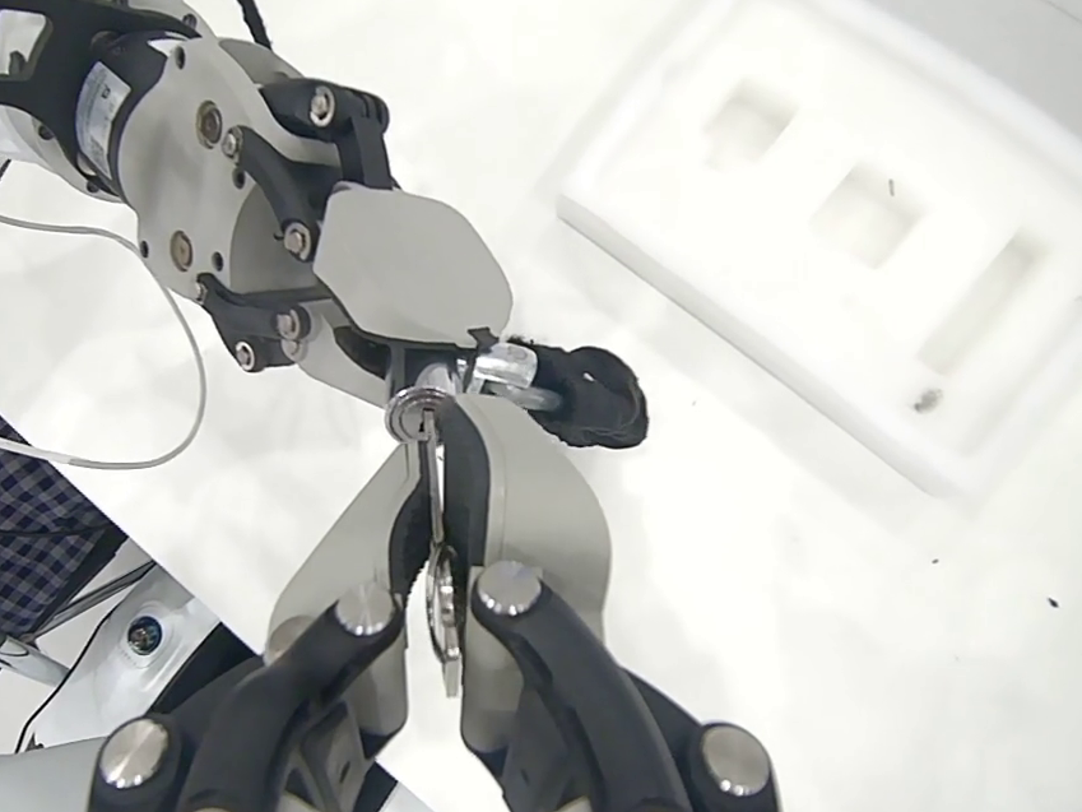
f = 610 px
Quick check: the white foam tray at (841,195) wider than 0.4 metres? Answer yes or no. no
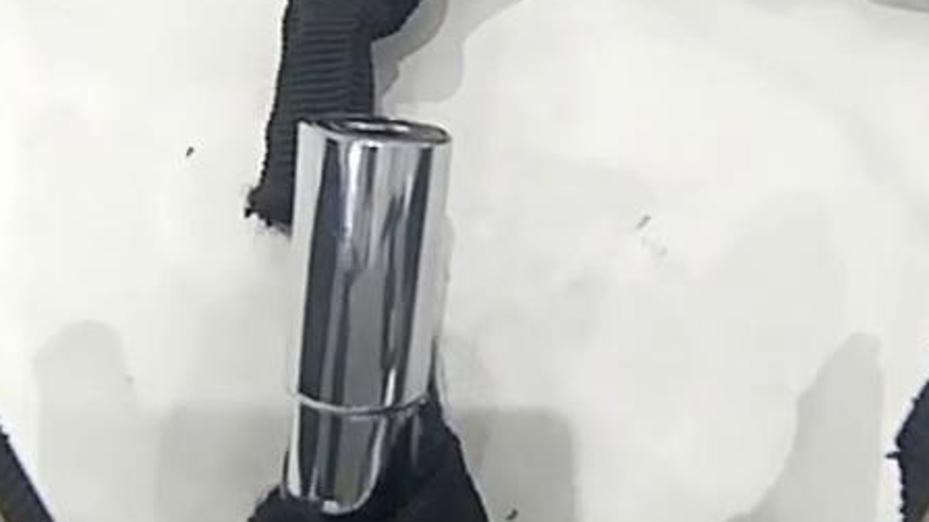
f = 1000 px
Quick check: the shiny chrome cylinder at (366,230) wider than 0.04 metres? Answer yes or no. no
